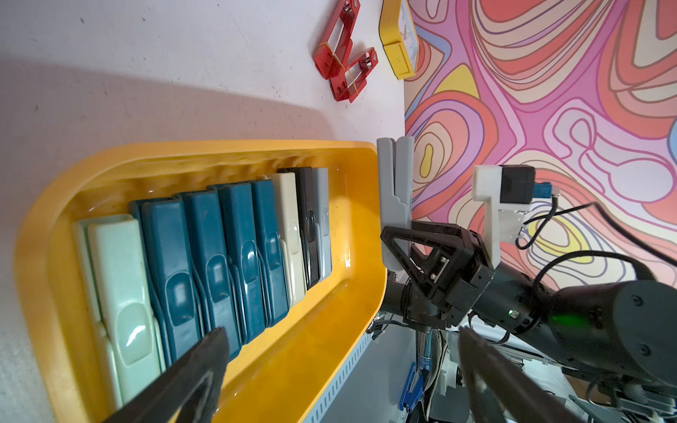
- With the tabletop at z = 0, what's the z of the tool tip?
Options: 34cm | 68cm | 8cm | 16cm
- 16cm
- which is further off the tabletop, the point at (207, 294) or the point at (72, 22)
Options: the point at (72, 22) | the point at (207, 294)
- the point at (207, 294)
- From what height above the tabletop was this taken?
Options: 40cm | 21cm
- 21cm
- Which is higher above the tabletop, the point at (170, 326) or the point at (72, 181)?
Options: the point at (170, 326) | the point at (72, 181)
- the point at (72, 181)
